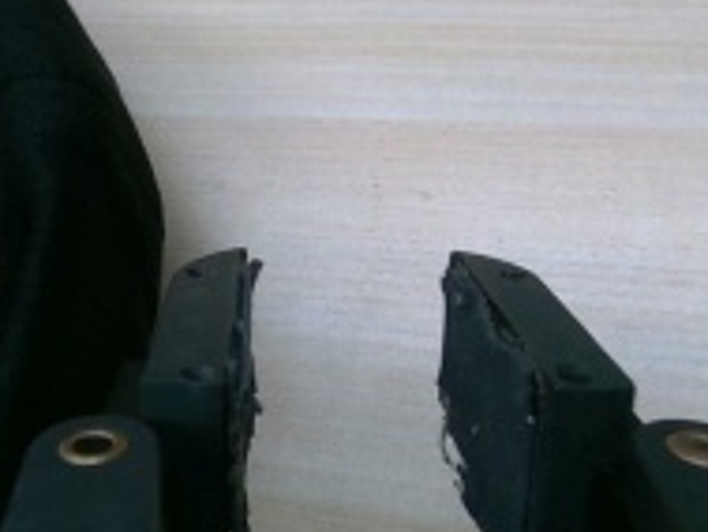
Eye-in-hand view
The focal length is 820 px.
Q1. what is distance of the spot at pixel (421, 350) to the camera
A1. 151 millimetres

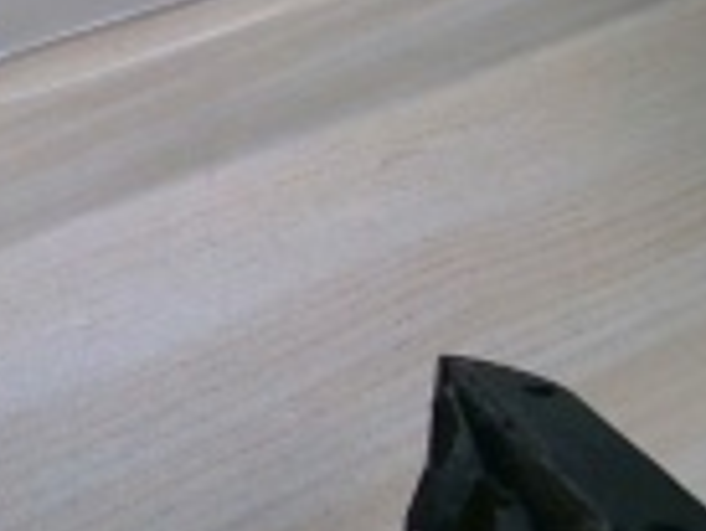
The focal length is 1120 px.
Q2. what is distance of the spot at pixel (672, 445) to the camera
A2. 175 millimetres

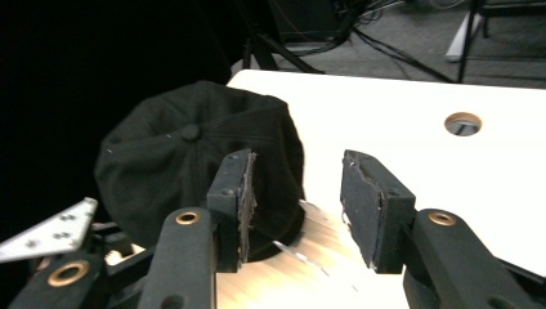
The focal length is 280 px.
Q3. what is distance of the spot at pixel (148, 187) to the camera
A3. 274 millimetres

